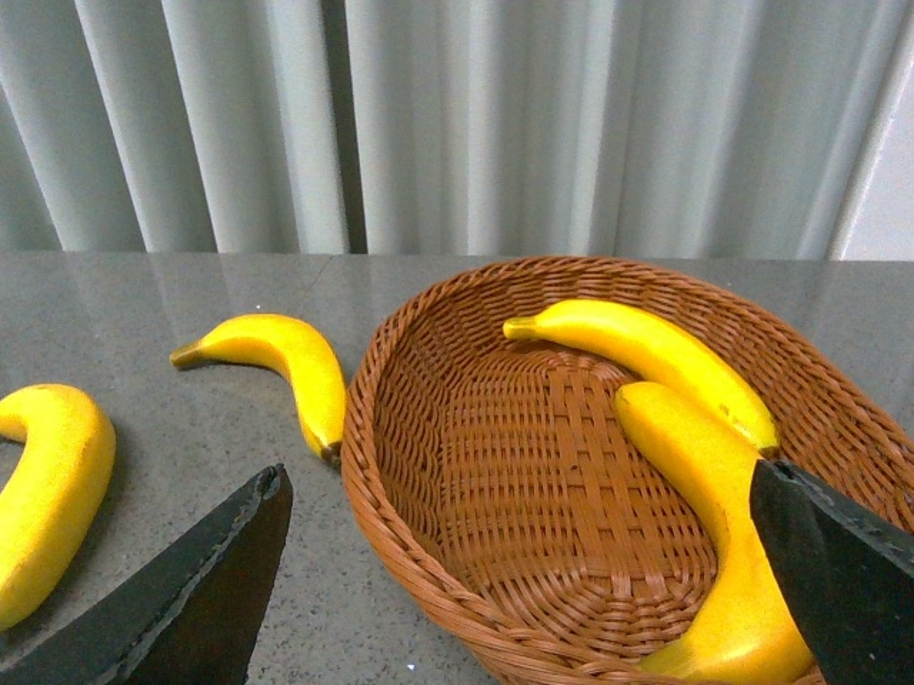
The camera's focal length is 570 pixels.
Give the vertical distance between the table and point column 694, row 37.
21.6 cm.
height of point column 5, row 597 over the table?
2.4 cm.
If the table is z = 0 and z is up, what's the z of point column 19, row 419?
3.1 cm.
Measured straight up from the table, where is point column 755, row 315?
6.6 cm.
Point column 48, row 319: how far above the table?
0.0 cm.
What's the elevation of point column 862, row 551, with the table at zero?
16.9 cm.
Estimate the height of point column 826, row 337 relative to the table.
0.0 cm.
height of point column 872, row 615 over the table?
16.2 cm.
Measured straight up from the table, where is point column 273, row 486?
16.4 cm.
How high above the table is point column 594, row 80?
17.9 cm.
